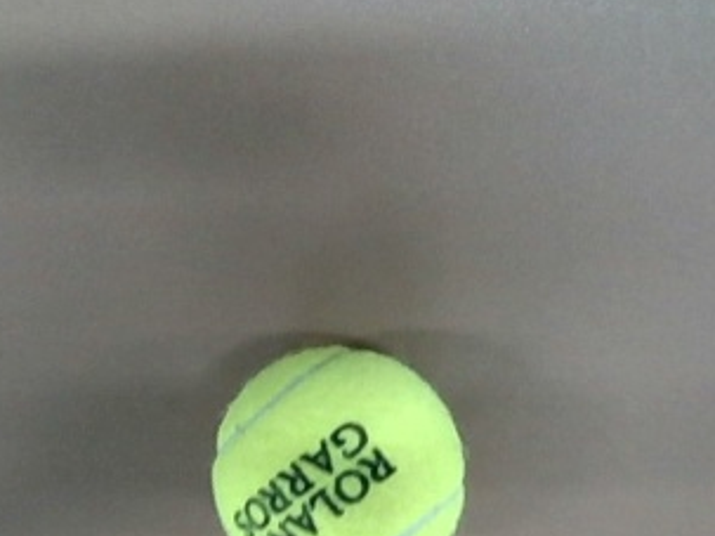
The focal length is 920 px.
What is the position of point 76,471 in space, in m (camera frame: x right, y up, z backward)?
(-0.090, -0.065, -0.285)

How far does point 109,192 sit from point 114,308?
1.36 inches

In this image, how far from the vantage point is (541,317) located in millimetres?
262

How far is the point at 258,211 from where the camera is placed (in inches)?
10.14

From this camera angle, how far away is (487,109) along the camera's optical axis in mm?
246

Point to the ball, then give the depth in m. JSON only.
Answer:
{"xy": [338, 473], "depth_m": 0.217}

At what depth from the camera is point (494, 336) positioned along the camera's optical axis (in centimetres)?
26.4

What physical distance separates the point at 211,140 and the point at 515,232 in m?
0.09

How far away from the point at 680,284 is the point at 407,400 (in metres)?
0.09

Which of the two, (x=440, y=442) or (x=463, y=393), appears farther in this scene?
(x=463, y=393)

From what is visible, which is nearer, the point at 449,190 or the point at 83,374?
the point at 449,190

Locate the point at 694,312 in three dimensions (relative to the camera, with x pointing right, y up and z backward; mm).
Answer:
(94, -13, -259)

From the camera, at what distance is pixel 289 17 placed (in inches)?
9.53

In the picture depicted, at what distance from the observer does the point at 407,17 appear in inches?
9.47

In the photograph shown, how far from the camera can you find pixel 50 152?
255 mm

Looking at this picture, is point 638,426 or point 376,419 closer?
point 376,419

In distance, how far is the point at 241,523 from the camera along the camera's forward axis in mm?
226

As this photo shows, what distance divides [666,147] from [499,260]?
52 millimetres
